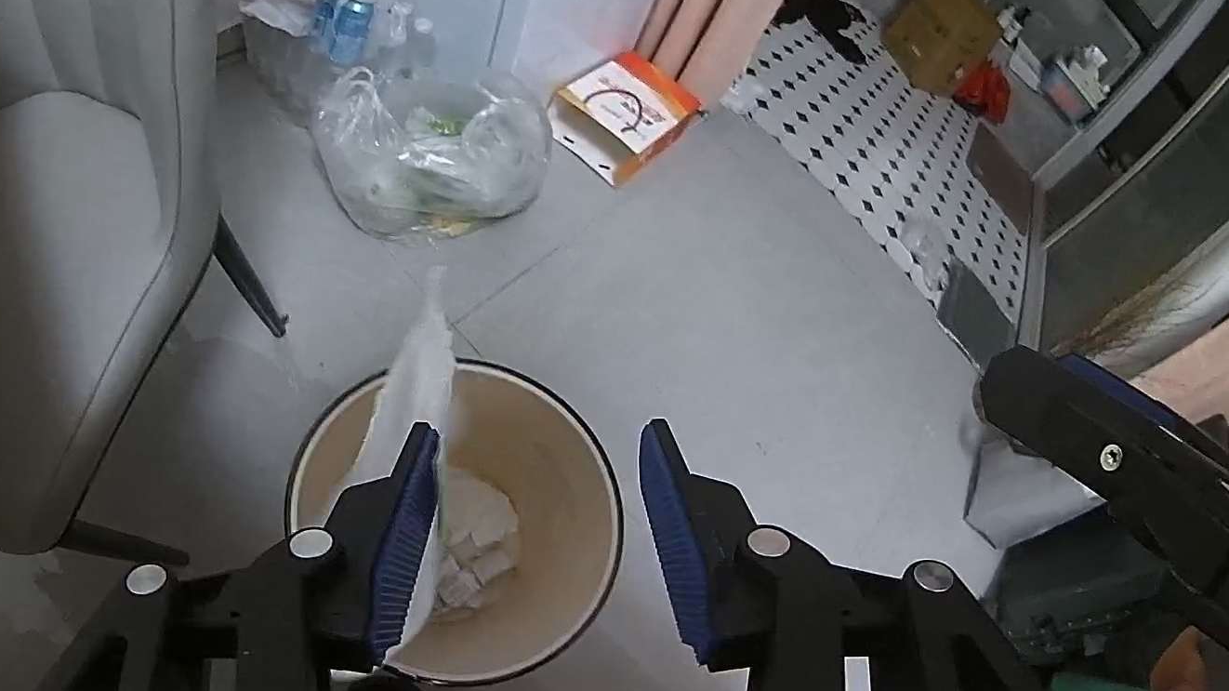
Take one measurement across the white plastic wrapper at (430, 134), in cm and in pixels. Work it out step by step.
True span: about 27.3 cm
Edge pixels: (429, 235), (432, 74)
Apparent span = sqrt((432 - 429)^2 + (235 - 74)^2) = 161 px
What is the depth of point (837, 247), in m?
1.22
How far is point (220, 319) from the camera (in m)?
0.81
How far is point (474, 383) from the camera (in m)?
0.44
